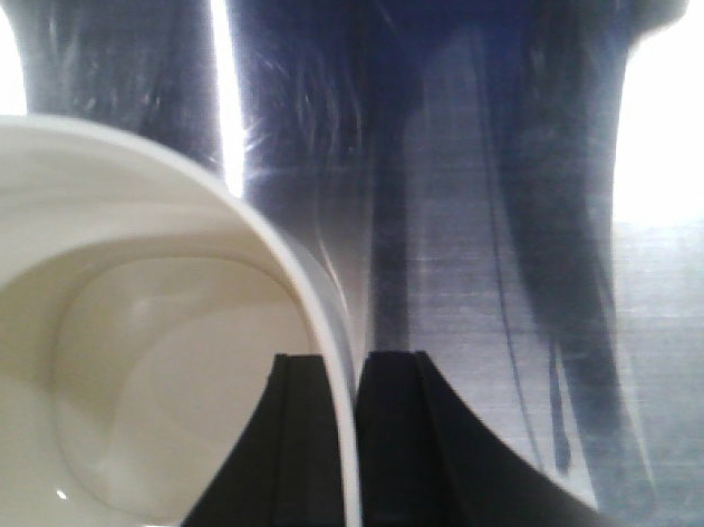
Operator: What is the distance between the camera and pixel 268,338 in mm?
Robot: 186
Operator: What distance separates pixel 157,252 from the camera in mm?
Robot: 182
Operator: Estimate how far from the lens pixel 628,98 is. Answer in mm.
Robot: 188
